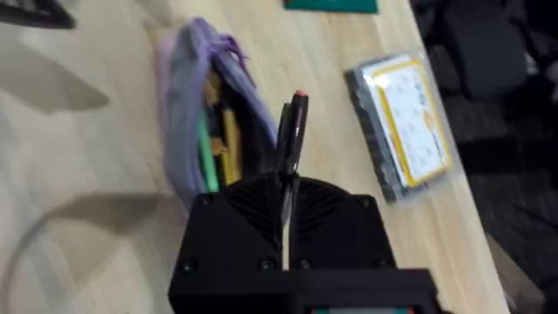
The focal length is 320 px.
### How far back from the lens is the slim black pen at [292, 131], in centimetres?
18.1 cm

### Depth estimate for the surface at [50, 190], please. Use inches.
11.2 in

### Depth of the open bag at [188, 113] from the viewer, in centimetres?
25.2 cm

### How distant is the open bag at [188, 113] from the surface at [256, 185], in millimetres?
111 mm

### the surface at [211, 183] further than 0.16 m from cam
yes

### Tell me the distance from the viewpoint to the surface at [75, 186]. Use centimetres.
29.2 cm

